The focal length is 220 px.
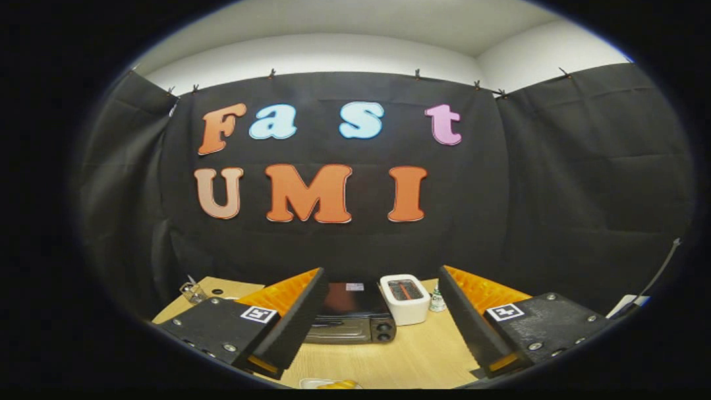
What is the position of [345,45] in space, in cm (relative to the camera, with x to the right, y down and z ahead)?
(-14.3, -146.8, 134.3)

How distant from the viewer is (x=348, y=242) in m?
0.981

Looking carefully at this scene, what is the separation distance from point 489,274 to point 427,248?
18.93 inches

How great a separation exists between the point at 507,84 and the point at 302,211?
1.891 meters

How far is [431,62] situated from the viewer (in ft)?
4.567

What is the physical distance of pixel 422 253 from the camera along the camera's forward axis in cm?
99.3

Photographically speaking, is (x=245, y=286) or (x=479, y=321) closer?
(x=479, y=321)

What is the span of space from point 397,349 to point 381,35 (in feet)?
7.711

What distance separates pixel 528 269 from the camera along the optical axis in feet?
2.659

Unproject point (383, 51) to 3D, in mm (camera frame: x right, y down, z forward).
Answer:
(180, -1406, 1367)

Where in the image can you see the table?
[418, 359]

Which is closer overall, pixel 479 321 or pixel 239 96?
pixel 479 321

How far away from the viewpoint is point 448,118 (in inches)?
38.83

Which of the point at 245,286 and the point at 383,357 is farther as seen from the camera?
the point at 245,286

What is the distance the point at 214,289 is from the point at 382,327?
0.857 m

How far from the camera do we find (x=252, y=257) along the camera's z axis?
0.968 meters

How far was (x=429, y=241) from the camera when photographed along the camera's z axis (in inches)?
39.09

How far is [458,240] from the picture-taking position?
0.999 m
